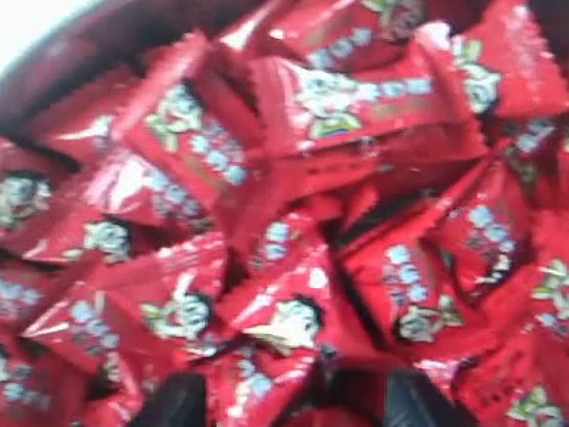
Query: Say the depth of the point at (x=284, y=217). In centimeters, please. Leave out the unit.
Result: 16.3
Query: Tell me how far into the scene the point at (x=563, y=229) sits, measured from the camera. In centimeters, please. Leave out the unit.
Result: 16.4
Query: Estimate the distance from the camera to the point at (x=119, y=112). In centimeters, please. Leave out the unit.
Result: 16.3
Query: Where along the depth axis is the point at (x=456, y=334), counting from the camera? In centimeters, please. Leave out the unit.
Result: 17.1
Query: Camera distance of the point at (x=351, y=17)? In centimeters, please. Leave out the unit.
Result: 15.0
Query: is the camera less than 20 centimeters away from the point at (x=118, y=340)
Return a boolean.
Result: True
